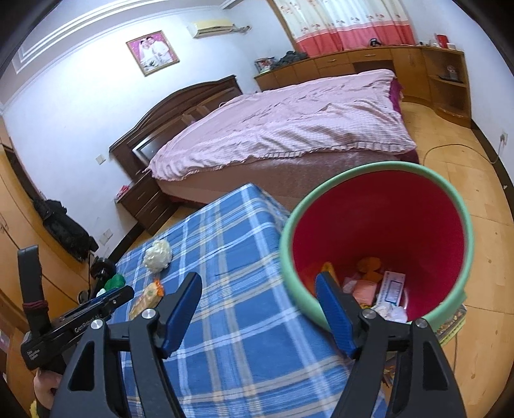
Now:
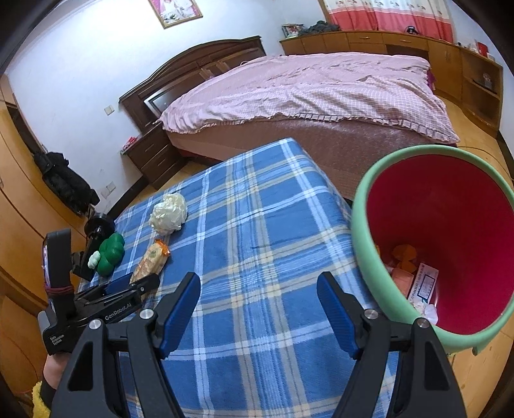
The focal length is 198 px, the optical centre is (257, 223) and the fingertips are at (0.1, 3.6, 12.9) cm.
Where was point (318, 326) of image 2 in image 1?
[258, 325]
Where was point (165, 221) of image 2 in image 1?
[154, 261]
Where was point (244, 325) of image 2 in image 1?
[210, 329]
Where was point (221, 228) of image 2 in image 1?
[195, 263]
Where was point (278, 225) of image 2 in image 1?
[234, 256]
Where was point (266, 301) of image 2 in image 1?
[223, 311]
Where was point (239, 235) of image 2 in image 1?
[207, 268]
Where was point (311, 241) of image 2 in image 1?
[255, 266]
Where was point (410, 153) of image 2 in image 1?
[350, 175]
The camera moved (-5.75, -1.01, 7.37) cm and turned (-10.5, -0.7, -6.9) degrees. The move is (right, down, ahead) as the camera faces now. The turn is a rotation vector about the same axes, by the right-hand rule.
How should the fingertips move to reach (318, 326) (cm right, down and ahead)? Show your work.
Same point in image 1: (258, 325)
Lens distortion: too large to triangulate
Depth by eye ≈ 14.0 cm
Right of the camera ≈ 4.9 cm
Down from the camera ≈ 8.3 cm
Offset = (right, down, depth) - fingertips = (4.9, 8.3, 14.0) - (0.1, 3.6, 12.9) = (4.8, 4.7, 1.1) cm
Between the fingers? no
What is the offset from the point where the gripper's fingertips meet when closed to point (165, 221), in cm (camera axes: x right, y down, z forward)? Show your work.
Same point in image 1: (154, 261)
Lens distortion: too large to triangulate
Depth by eye ≈ 25.4 cm
Right of the camera ≈ -12.9 cm
Down from the camera ≈ -0.3 cm
Offset = (right, down, depth) - fingertips = (-12.9, -0.3, 25.4) - (0.1, 3.6, 12.9) = (-13.0, -3.9, 12.5) cm
Between the fingers? no
